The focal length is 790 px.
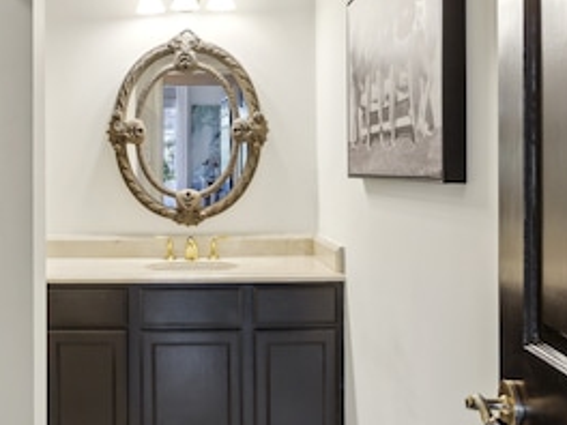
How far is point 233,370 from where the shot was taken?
10.7 feet

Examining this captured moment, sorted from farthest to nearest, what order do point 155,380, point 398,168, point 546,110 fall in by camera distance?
point 155,380 → point 398,168 → point 546,110

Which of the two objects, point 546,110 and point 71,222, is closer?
point 546,110

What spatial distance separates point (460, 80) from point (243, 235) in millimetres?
2223

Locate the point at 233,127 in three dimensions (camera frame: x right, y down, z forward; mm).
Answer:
(-253, -420, 3851)

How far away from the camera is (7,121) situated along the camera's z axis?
1.98 metres

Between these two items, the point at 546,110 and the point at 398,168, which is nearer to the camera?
the point at 546,110

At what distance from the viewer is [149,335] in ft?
10.5

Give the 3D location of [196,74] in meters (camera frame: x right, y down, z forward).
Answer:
(-0.43, -0.68, 3.80)

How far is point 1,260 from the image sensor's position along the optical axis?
1999 millimetres

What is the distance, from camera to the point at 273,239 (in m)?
3.88

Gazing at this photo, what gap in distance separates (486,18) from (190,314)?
193 centimetres

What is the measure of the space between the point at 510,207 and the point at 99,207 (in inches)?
118

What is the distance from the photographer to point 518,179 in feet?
3.40

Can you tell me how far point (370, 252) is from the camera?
280 cm

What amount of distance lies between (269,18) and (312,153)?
2.31ft

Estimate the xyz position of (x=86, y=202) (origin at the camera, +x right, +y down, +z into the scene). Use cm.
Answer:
(-98, -5, 381)

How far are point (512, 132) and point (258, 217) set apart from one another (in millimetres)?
2897

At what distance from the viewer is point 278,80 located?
3891mm

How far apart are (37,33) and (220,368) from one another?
170 cm

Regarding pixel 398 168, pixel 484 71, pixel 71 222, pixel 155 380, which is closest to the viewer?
pixel 484 71

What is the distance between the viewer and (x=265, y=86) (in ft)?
12.8

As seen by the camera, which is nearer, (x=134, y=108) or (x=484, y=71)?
(x=484, y=71)
